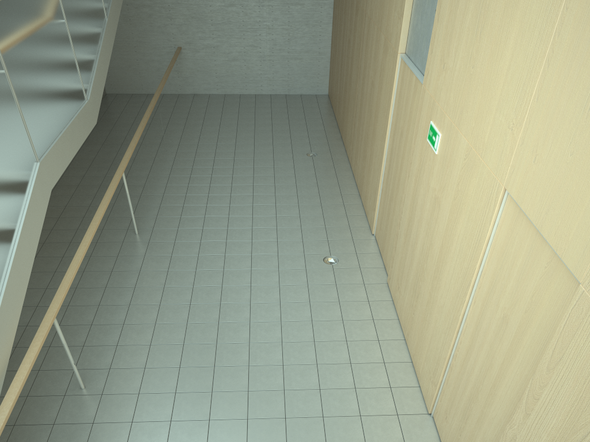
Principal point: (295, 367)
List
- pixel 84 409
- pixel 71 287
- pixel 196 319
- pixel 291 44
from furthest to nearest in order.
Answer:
1. pixel 291 44
2. pixel 71 287
3. pixel 196 319
4. pixel 84 409

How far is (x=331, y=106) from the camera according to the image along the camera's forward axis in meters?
10.00

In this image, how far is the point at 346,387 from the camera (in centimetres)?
444

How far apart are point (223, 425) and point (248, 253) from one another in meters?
2.68

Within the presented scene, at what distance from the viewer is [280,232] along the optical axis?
6.39 meters

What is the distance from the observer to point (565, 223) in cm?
222

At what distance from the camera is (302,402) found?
431 cm

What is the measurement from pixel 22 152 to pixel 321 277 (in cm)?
315

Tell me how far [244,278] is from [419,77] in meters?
2.63

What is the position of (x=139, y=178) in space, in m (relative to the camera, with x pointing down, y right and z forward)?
(-2.87, -2.37, 7.44)

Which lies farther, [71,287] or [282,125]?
[282,125]

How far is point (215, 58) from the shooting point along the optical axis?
9.97 m

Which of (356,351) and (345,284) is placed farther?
(345,284)

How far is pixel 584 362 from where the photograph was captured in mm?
2106

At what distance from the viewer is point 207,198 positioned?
7030 mm

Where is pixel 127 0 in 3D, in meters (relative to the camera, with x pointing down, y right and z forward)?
(-6.93, -3.15, 9.23)

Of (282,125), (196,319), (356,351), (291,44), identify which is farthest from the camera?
(291,44)

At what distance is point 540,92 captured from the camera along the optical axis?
2399 millimetres

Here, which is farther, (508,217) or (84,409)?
(84,409)

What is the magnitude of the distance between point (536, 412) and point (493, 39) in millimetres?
2193

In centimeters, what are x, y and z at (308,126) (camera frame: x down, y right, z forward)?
(-451, 25, 916)

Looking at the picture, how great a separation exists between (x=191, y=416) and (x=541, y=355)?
2.76 metres

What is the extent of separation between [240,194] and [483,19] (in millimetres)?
4577
